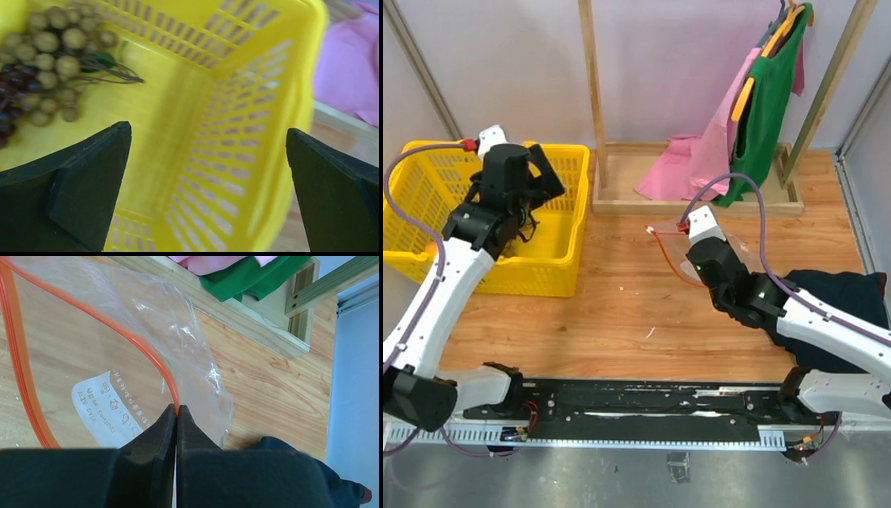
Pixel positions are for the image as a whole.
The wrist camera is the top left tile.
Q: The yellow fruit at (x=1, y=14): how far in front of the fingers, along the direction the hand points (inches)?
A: ~8.2 in.
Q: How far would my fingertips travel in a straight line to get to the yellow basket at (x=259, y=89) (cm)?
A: ~15.2 cm.
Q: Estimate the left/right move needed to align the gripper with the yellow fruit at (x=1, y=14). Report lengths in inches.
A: Left by 10.5 in.
